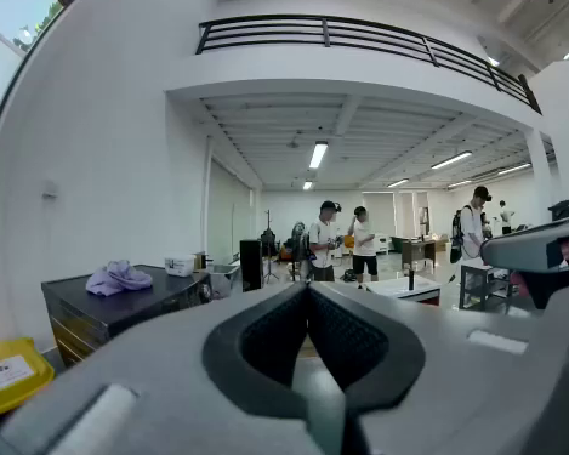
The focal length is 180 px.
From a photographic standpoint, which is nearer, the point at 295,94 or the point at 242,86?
the point at 242,86

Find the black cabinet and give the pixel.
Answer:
(112, 317)

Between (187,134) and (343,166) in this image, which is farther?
(343,166)

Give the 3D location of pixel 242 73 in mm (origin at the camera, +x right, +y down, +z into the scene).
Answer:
(-428, -1378, 1298)

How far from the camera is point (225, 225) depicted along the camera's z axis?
3.797 meters

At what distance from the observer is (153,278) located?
75.7 centimetres

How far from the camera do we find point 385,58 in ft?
3.857

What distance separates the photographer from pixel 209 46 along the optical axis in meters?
1.440

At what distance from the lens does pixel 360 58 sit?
3.933 ft

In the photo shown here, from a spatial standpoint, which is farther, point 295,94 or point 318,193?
point 318,193

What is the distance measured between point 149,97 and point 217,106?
1.027 meters

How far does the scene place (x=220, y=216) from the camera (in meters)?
3.526

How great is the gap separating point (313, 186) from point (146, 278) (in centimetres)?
514.3

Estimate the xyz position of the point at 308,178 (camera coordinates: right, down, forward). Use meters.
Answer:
(0.681, -1.374, 5.016)

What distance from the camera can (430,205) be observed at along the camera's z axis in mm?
4786

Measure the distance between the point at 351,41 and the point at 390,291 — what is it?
2707 millimetres

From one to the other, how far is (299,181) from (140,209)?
438.7cm

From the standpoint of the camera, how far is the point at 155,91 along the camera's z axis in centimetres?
123.1
